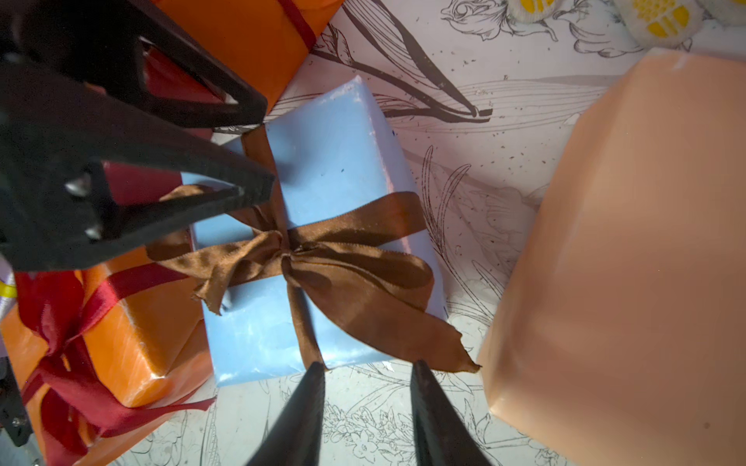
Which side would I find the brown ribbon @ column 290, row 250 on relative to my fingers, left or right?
left
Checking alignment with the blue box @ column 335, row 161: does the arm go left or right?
left
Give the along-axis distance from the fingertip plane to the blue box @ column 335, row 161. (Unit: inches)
roughly 3 in
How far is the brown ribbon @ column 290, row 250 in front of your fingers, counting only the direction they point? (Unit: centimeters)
roughly 5 cm
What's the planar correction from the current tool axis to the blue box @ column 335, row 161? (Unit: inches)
left: 1 in; up: 2 in
